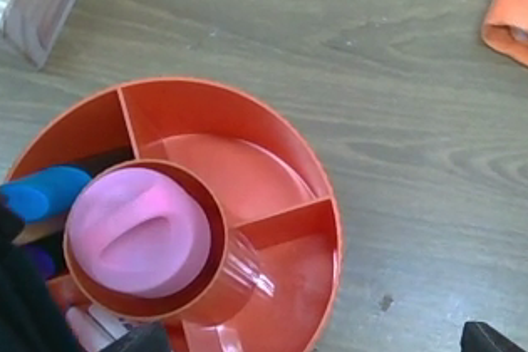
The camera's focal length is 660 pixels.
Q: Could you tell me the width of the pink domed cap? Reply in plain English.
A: A grasp on the pink domed cap requires a jaw opening of about 1.8 inches.
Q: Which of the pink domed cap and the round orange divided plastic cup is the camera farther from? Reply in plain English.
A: Of the pair the pink domed cap and the round orange divided plastic cup, the one farther out is the round orange divided plastic cup.
